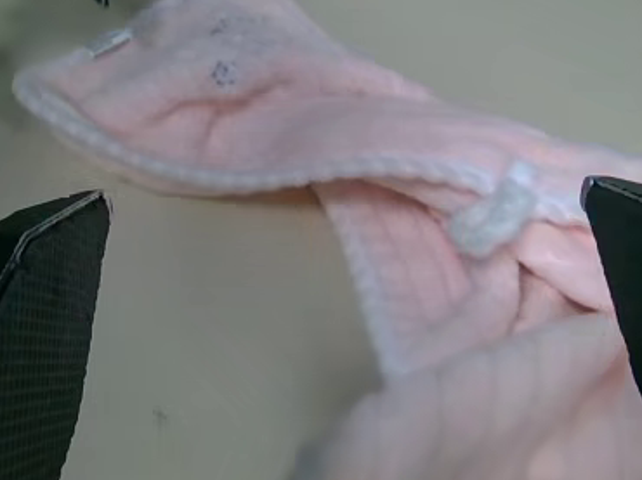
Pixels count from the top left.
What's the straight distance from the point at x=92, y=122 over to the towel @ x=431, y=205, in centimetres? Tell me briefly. Roughly 15.4 centimeters.
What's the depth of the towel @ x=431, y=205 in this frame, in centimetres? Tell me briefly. It's 25.7 centimeters away.
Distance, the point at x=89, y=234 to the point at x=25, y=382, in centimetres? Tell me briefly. Looks like 2.7 centimeters.
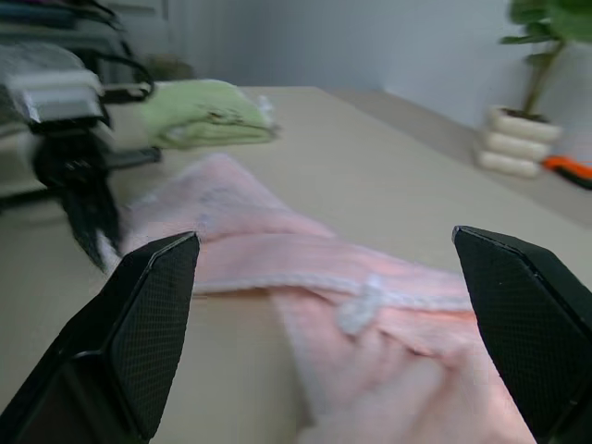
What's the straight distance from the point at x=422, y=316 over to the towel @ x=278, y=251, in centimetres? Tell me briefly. Roughly 10.3 centimeters.
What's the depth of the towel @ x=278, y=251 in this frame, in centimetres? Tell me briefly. It's 26.0 centimeters away.
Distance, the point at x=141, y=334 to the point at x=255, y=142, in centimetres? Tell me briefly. Looks like 43.9 centimeters.
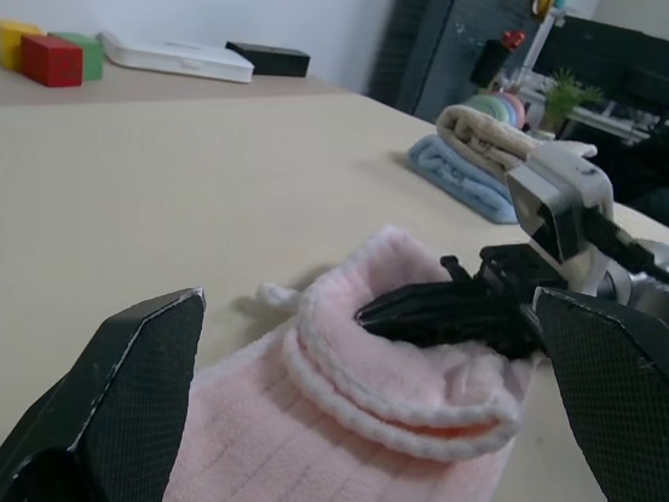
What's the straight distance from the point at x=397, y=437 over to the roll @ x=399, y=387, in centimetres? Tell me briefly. Roughly 2.6 centimeters.
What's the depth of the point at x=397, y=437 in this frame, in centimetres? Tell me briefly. It's 18.2 centimeters away.
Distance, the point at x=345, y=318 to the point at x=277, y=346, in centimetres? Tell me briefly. Looks like 3.7 centimeters.
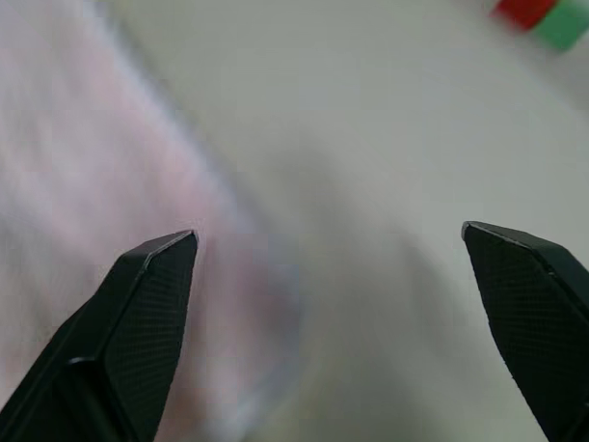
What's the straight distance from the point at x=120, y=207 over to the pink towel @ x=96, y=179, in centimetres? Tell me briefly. Roughly 1.5 centimeters.
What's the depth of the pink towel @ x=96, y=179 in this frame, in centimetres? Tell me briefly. It's 13.3 centimeters away.
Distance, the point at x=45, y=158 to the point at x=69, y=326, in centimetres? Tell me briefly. Looks like 9.4 centimeters.
